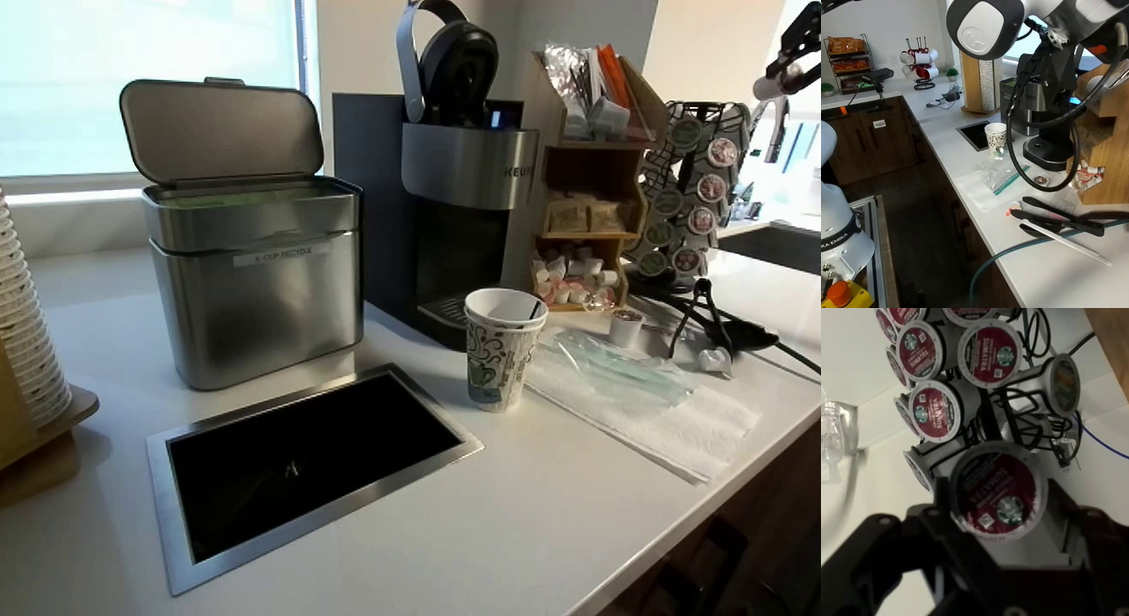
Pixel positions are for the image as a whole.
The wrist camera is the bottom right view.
I'm checking: the coffee pod at (996, 500) further than 20 centimetres from the camera? Yes or no?
Answer:
no
For this image, is the camera closer to pixel (955, 423) or not, when compared with pixel (919, 493)? Yes or no?
Answer:
yes
Tell me the distance from the viewpoint to pixel (964, 396). Write numbers in words.
Answer:
twenty-two centimetres
Is pixel (1064, 573) nearer to the point the photo was taken from than pixel (937, 503)? Yes or no?
Answer:
yes
Can you tell me which is farther away, pixel (852, 396) or pixel (1074, 568)?
Answer:
pixel (852, 396)
Distance from pixel (1074, 568) to the coffee pod at (996, 500)? Write numbers in words.
Answer:
six centimetres
How far apart, point to point, are pixel (919, 493) and pixel (937, 503)? Write numbers in words.
Answer:
fifty-three centimetres
